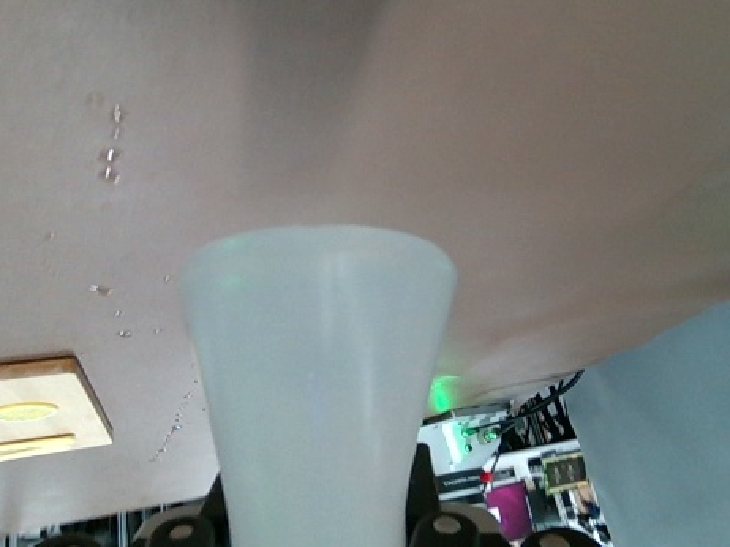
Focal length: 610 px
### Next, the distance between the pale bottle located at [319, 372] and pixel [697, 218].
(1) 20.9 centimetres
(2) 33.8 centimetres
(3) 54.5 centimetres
(3) 54.5 centimetres

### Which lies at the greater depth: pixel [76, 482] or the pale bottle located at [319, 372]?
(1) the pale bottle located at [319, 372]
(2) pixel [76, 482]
(2) pixel [76, 482]

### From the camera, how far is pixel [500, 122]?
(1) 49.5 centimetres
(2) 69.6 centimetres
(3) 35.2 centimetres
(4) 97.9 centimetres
(3) 35.2 centimetres

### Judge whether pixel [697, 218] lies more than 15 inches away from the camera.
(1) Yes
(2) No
(1) Yes

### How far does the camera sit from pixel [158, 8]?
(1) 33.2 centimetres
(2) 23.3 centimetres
(2) 23.3 centimetres

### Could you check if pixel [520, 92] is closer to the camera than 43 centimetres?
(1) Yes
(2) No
(1) Yes

